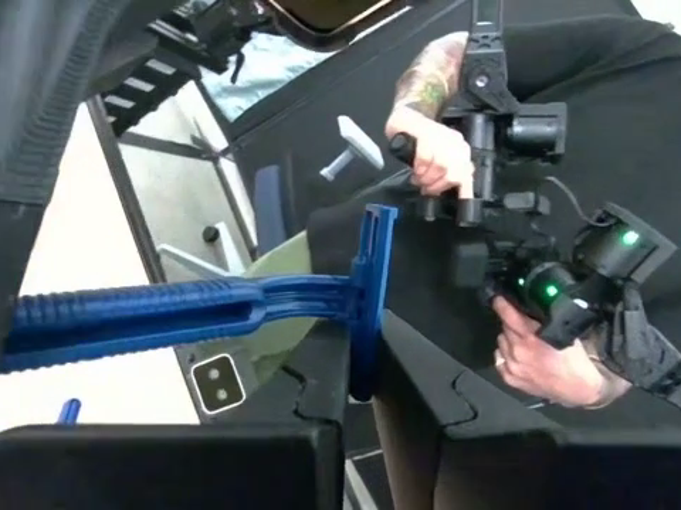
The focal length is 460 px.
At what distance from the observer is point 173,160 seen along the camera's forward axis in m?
2.373

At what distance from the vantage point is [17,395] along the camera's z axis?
0.270 m

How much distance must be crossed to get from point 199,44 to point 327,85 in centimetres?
221.3

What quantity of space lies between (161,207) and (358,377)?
218.5 centimetres

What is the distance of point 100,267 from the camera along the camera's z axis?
1.205ft

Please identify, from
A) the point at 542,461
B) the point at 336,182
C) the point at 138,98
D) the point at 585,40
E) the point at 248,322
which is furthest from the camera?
the point at 336,182

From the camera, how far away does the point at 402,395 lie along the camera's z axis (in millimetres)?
80

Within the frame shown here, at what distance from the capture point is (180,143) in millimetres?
2525

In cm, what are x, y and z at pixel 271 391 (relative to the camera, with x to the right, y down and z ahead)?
(-1.0, 2.0, 6.7)

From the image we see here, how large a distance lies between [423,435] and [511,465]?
24 mm

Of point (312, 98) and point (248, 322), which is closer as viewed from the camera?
point (248, 322)

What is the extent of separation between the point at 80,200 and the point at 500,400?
40.3 cm

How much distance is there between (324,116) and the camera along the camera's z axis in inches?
106.63

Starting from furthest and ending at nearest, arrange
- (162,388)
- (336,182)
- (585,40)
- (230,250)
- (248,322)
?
(230,250), (336,182), (585,40), (162,388), (248,322)

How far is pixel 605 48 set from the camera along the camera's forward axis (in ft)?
1.920

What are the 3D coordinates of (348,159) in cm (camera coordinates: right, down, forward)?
(3.3, -44.0, 212.5)

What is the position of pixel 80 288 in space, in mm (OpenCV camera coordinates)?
(-200, 26, 341)

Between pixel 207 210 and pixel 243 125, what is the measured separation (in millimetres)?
841

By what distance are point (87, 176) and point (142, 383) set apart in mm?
193

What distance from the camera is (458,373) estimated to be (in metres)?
0.075

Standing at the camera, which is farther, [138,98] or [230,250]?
[230,250]

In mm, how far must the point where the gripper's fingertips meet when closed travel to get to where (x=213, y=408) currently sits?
307

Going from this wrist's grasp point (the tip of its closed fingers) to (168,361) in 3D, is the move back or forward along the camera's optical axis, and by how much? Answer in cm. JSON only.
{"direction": "forward", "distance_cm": 27.3}

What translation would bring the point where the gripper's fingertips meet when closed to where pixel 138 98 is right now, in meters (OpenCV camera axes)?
(-0.308, -0.255, 0.563)

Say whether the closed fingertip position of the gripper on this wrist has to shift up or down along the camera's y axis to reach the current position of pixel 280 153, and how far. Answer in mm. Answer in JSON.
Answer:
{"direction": "up", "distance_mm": 638}

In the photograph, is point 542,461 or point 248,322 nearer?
point 542,461

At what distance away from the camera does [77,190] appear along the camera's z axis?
384 millimetres
